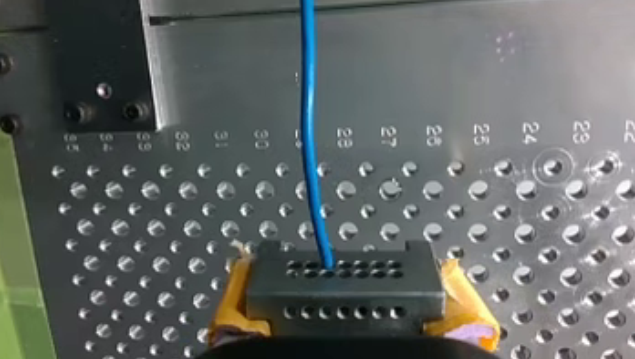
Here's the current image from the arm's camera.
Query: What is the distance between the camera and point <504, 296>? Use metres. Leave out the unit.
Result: 0.253
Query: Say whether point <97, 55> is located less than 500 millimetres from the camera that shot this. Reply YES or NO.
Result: YES
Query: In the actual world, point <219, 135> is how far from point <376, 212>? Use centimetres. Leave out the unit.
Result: 8.3
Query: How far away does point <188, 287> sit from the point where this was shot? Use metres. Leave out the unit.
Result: 0.287
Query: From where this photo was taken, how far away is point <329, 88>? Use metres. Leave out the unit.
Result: 0.246
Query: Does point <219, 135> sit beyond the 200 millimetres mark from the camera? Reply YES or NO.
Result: YES
